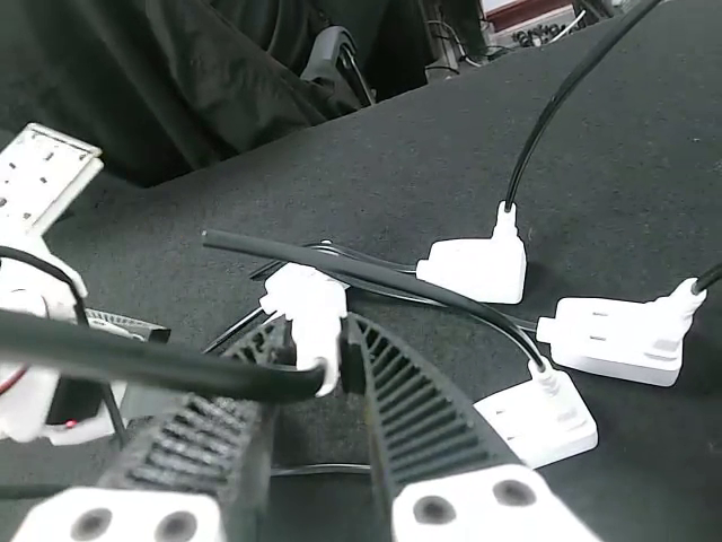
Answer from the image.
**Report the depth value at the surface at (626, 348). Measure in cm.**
20.3 centimeters

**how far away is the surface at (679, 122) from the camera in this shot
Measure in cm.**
28.1 centimeters

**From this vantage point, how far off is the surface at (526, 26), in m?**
1.315 meters

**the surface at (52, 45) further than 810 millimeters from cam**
Nope

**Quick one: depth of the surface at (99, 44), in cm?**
38.7 centimeters

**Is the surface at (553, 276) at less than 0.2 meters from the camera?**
Nope

